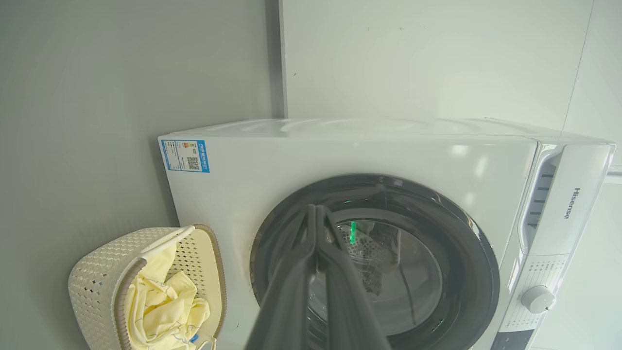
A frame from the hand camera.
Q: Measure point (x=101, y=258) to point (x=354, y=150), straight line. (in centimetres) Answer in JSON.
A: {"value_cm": 36.7}
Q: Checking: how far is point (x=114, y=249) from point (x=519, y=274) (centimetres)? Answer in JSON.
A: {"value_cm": 61.7}
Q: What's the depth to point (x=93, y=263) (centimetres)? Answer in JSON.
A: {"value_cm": 30.9}
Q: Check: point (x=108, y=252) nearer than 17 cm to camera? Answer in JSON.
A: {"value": false}
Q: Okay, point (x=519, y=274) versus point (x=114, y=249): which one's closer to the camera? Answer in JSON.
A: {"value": "point (x=114, y=249)"}
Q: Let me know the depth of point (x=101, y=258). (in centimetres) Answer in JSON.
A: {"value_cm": 30.9}
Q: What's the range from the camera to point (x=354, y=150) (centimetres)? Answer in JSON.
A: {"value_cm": 32.6}
